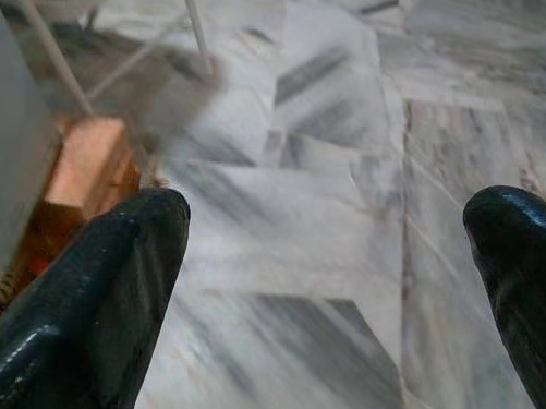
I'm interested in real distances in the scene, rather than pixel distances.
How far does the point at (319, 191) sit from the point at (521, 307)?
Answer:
around 95.9cm
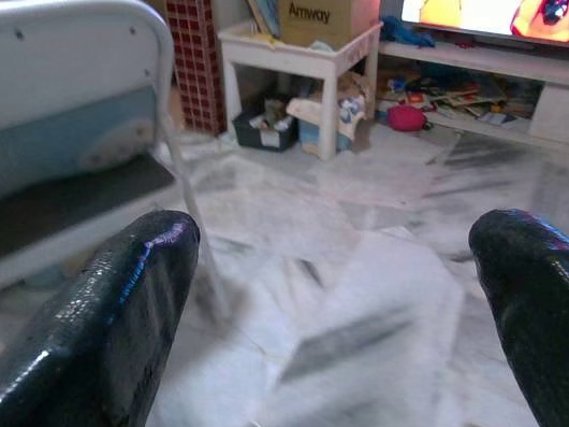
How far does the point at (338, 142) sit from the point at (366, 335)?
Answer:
around 82.9cm
